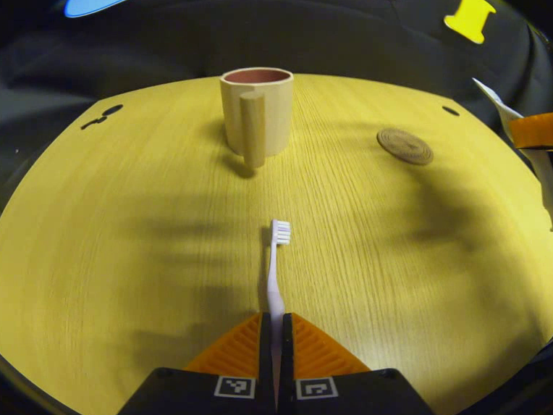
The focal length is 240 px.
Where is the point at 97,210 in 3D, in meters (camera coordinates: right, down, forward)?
(-0.195, 0.001, 0.197)

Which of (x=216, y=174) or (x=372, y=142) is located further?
(x=372, y=142)

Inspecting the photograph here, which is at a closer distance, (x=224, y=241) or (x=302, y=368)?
(x=302, y=368)

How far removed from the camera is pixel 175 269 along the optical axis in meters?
0.163

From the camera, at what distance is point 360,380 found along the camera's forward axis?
57 mm

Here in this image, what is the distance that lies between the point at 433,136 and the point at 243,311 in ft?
1.351

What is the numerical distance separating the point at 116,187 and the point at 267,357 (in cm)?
24.8

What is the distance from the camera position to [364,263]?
6.75 inches

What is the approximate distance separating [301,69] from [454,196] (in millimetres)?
444

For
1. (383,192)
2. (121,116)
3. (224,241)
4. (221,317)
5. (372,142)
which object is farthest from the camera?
(121,116)

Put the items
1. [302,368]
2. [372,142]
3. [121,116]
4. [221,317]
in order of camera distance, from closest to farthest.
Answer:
[302,368]
[221,317]
[372,142]
[121,116]

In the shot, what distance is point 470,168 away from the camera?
0.904ft

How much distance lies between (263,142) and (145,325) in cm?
19.8

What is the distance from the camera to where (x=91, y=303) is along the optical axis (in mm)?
133

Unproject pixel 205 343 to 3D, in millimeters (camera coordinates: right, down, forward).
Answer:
(-49, 105, 127)

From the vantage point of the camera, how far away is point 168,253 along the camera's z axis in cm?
17.2

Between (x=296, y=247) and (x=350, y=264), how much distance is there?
4.6 cm

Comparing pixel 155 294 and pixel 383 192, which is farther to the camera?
pixel 383 192

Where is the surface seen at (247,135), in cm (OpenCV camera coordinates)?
(-2.4, -7.0, 18.6)

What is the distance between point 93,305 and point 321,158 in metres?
0.285

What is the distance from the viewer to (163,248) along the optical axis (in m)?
0.175

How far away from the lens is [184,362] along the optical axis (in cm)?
11.5

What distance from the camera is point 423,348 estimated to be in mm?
118
